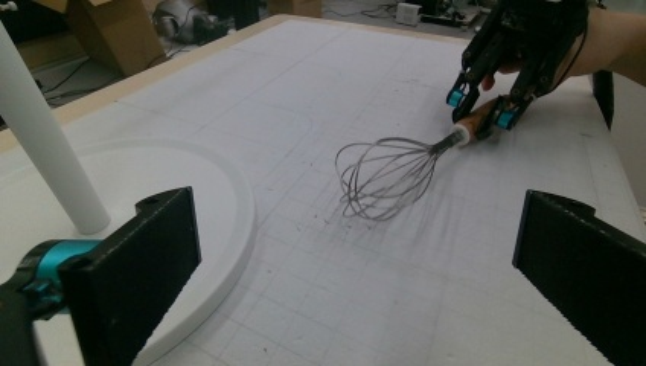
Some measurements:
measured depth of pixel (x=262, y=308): 7.1 in
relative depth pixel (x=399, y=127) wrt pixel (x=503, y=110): 1.9 in
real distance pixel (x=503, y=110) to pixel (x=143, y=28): 86.2 in
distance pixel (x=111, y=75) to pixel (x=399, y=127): 88.6 in
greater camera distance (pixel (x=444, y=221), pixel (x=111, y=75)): pixel (x=111, y=75)
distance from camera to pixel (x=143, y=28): 75.4 in
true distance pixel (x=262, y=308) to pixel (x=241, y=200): 3.2 in
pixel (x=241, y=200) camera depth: 9.2 in
